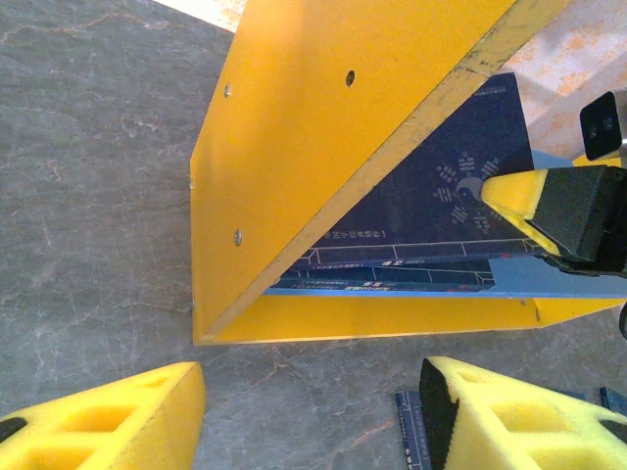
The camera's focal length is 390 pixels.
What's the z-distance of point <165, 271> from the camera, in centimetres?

The depth is 35 cm.

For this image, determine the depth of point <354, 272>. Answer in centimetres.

24 cm or so.

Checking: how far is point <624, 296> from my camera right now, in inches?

That's 17 in.

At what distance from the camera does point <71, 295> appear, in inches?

Close to 12 in.

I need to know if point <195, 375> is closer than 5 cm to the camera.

No

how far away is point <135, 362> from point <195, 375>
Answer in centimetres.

The distance is about 26 cm.

